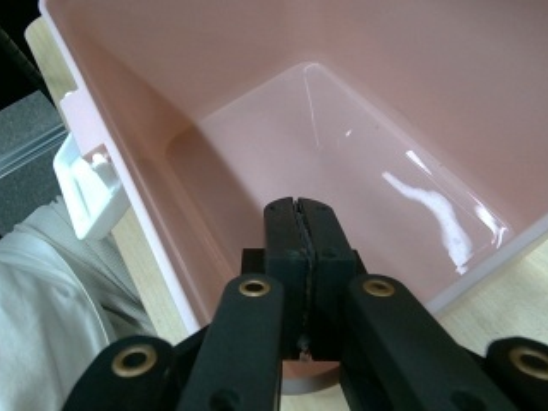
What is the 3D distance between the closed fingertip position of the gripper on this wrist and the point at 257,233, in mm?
119

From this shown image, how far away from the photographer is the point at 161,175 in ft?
0.840

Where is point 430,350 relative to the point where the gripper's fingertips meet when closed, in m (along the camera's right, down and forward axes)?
(0.018, 0.015, -0.056)

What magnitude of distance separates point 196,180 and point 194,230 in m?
0.040

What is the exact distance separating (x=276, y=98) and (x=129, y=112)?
0.353 feet

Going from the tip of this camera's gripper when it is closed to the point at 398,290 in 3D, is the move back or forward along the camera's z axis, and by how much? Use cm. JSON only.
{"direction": "back", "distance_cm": 4.2}

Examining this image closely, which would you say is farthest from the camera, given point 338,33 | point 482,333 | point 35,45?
point 35,45

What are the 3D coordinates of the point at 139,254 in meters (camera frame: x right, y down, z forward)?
(-0.086, 0.031, 0.236)

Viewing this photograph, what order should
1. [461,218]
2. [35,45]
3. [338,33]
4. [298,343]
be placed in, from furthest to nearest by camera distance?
1. [35,45]
2. [338,33]
3. [461,218]
4. [298,343]

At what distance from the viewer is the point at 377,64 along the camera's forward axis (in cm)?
23.8

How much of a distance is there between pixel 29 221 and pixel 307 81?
302 millimetres

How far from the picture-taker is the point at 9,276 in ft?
0.812

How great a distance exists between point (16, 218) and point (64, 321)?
993mm

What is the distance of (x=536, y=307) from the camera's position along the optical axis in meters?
0.187

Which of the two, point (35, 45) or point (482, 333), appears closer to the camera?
point (482, 333)

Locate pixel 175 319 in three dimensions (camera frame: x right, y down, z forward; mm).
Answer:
(-56, 65, 211)

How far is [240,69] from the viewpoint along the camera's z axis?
0.271m

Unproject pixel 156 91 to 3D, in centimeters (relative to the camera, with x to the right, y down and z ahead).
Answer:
(-7.9, -7.7, 24.7)

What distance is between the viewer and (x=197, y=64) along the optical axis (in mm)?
250

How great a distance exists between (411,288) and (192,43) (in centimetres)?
19.8

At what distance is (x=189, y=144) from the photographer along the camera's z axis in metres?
0.274

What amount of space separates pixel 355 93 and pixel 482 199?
113mm

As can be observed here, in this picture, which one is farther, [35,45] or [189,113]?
[35,45]

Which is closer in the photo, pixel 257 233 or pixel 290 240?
pixel 290 240

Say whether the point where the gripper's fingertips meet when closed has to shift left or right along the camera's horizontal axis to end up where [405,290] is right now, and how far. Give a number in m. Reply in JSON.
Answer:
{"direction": "right", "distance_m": 0.019}

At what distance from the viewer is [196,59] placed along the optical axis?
247 millimetres

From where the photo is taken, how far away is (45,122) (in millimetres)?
1205
